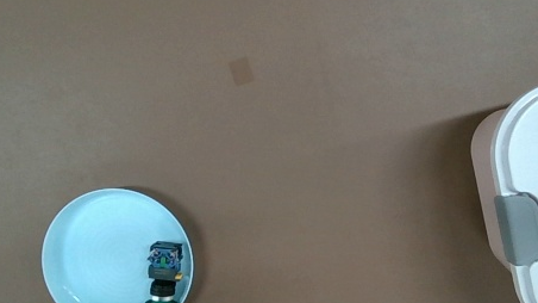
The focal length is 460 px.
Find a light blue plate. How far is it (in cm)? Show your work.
Location: (97, 242)
Edges: (43, 262), (192, 262)
Size in pixels = 192 - 43 = 149 px
Real size ≈ 18.4 cm
Distance from the camera = focal length × real size / size in pixels = 460 × 18.4 / 149 = 56.8 cm
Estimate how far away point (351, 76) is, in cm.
54.6
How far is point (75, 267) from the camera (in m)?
0.574
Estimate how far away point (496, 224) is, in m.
0.436
